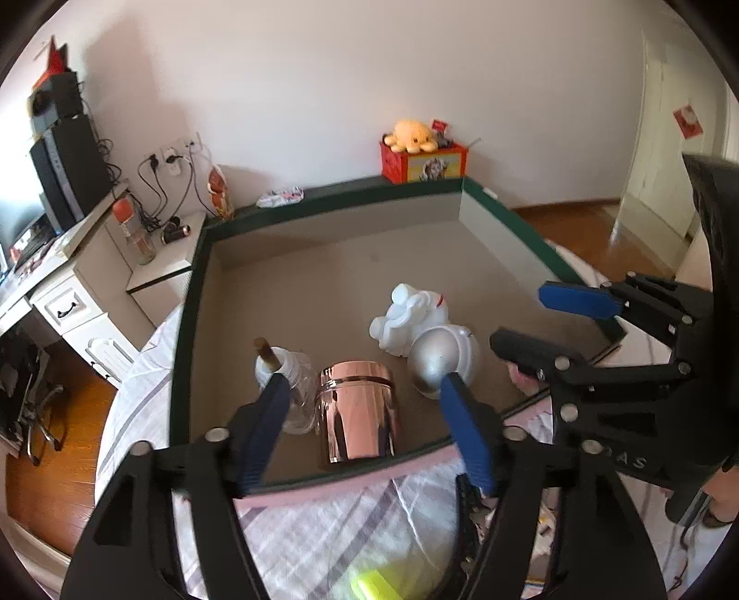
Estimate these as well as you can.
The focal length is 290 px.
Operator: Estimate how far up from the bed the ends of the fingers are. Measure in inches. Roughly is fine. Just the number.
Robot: 2
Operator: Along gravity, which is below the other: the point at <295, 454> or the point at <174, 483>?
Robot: point at <295, 454>
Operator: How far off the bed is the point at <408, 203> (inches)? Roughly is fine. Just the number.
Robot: 1
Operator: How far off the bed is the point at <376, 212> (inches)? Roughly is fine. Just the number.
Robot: 1
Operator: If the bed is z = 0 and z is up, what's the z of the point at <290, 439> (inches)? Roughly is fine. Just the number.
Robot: 0
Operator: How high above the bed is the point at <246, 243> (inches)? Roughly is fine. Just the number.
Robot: 1
